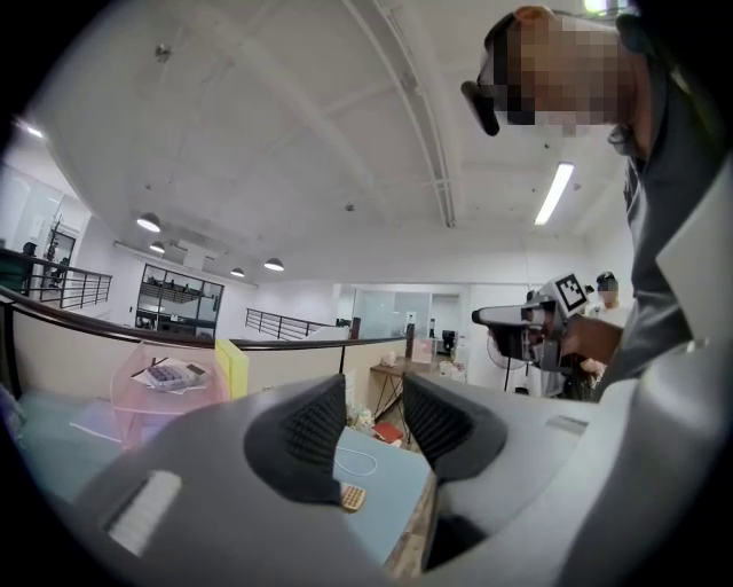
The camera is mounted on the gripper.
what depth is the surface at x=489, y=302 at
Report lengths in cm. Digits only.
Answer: 322.9
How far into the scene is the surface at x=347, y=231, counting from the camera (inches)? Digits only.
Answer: 182.7
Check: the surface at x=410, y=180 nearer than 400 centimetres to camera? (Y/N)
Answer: Y.
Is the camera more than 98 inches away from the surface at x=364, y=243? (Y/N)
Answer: Y.
